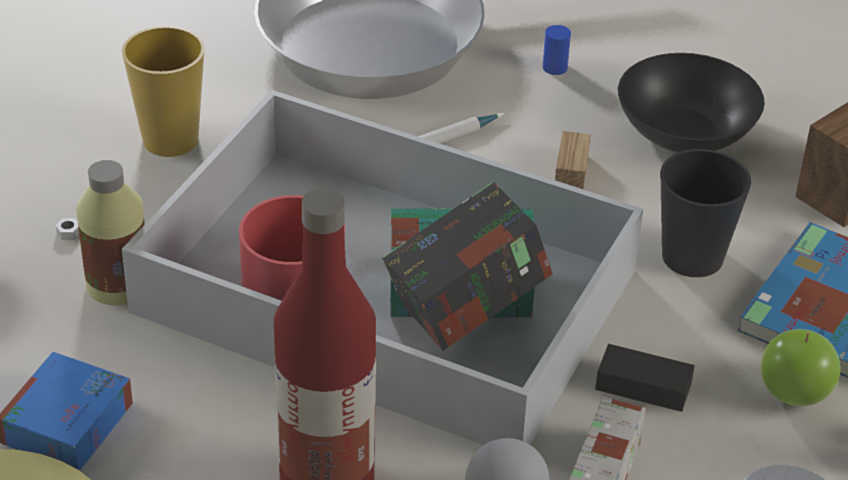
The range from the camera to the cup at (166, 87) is 1.73 m.
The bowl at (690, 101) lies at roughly 1.88 m from the camera.
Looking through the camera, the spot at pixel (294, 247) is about 1.66 m away.
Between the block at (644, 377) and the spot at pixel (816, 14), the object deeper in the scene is the spot at pixel (816, 14).
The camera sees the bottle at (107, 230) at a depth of 1.58 m.
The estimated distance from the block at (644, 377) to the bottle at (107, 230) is 0.48 m.
